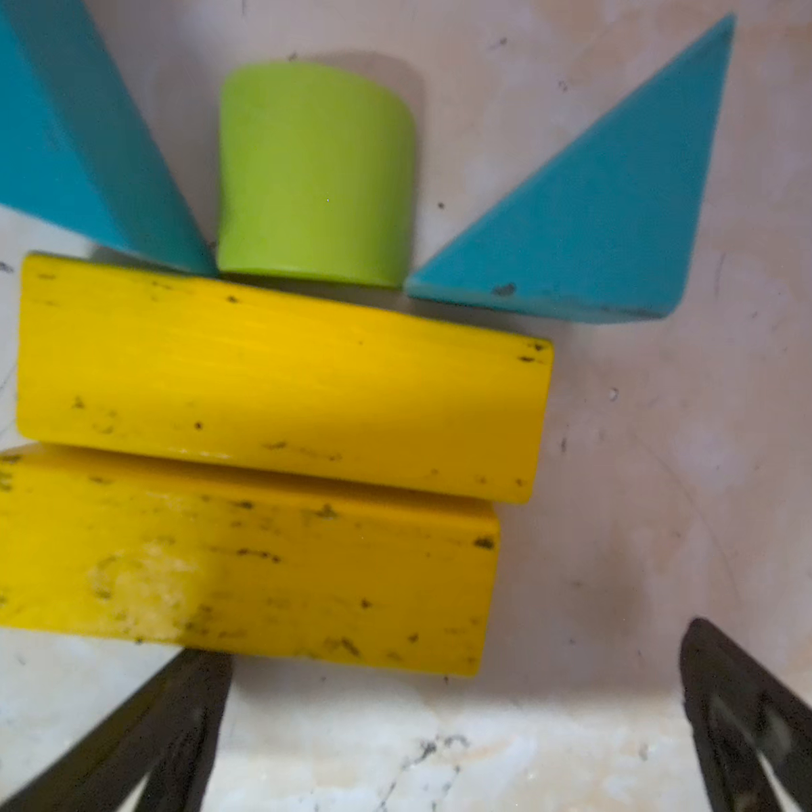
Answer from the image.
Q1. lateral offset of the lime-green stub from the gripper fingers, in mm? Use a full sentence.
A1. Taken left-right from the claw, the lime-green stub is located 22 mm left.

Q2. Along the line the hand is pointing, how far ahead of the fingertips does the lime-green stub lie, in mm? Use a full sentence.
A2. The fingertips would come level with the lime-green stub after a forward move of 20 mm.

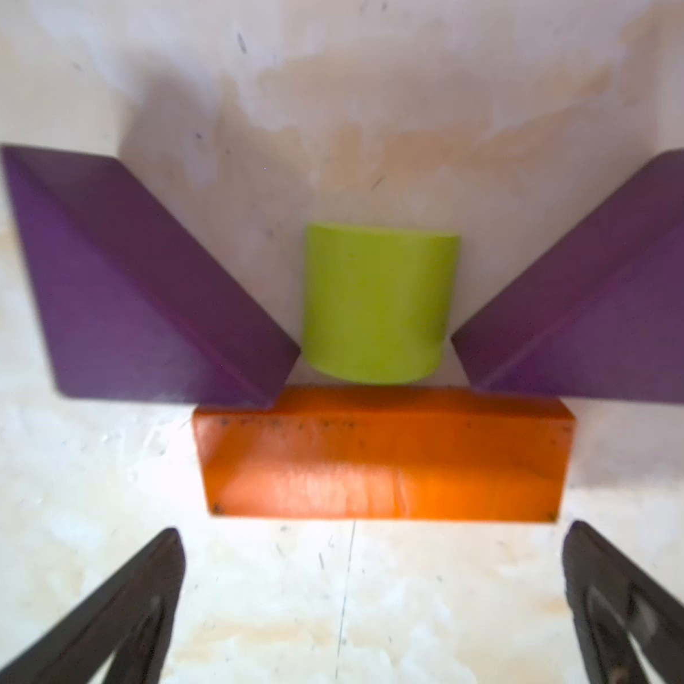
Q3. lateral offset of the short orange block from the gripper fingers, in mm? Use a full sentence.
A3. Taken left-right from the claw, the short orange block is located 4 mm right.

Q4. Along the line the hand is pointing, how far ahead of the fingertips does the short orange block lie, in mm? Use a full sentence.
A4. The fingertips would come level with the short orange block after a forward move of 9 mm.

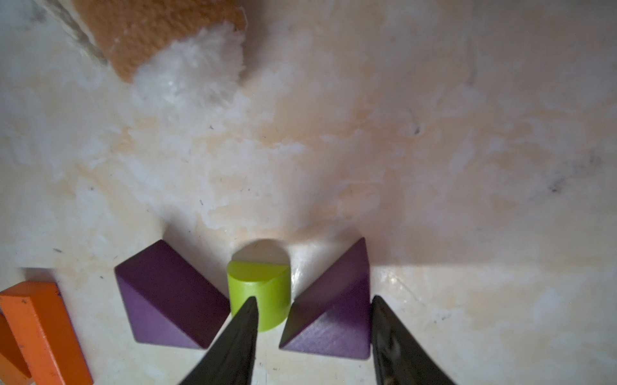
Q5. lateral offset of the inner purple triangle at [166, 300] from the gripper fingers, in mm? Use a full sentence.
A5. Taken left-right from the claw, the inner purple triangle at [166, 300] is located 74 mm left.

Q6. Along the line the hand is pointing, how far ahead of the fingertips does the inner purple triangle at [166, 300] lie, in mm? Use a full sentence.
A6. The fingertips would come level with the inner purple triangle at [166, 300] after a forward move of 13 mm.

